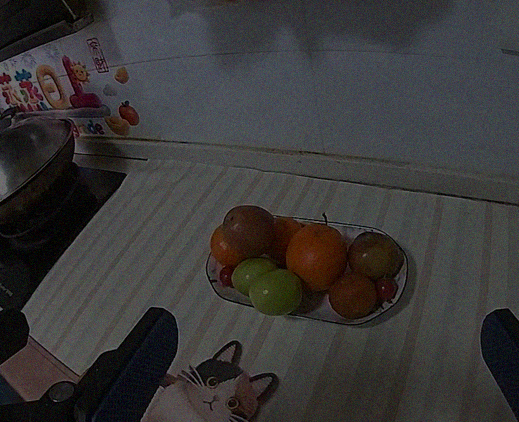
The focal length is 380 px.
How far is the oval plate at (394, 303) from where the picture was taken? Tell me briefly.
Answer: 42.1cm.
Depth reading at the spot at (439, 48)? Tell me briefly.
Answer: Around 41.8cm.
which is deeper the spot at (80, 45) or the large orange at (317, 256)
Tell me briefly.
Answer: The farther one is the spot at (80, 45).
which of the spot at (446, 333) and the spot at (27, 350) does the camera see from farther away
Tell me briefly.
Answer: the spot at (27, 350)
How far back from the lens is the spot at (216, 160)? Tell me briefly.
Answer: I'd estimate 75.1cm.
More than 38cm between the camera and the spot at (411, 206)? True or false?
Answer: true
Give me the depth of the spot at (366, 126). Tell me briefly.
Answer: 56.2cm.
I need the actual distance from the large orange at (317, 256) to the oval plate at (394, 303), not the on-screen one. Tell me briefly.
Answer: It's about 10.9cm.
